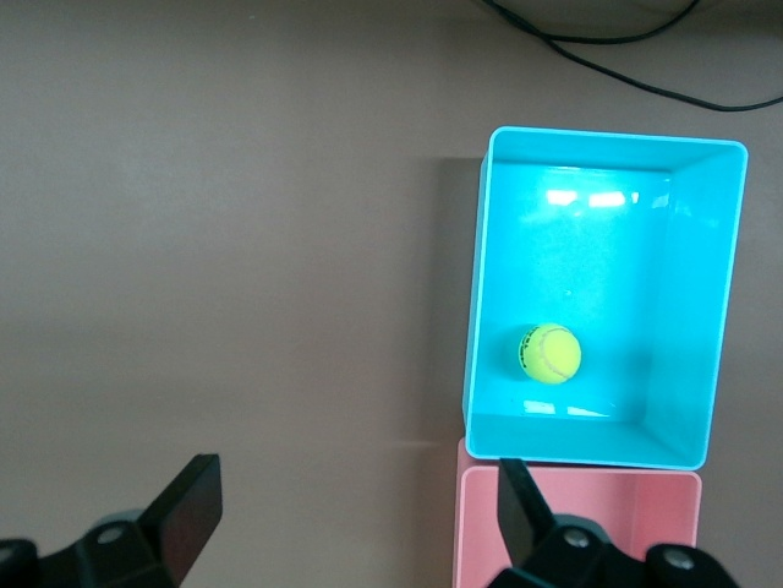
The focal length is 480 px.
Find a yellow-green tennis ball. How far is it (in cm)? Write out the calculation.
Location: (551, 352)
Endpoints: (519, 354), (580, 354)
Size in the image = 580 - 519 = 61 px
Actual size ≈ 6.3 cm
Depth = focal length · actual size / size in the image = 480 · 6.3 / 61 = 49.6 cm
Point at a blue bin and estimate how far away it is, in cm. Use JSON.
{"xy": [607, 229], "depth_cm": 55.0}
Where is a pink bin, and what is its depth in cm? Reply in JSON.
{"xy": [645, 507], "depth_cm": 56.4}
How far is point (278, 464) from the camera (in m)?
0.578
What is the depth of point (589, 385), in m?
0.570
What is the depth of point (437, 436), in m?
0.573
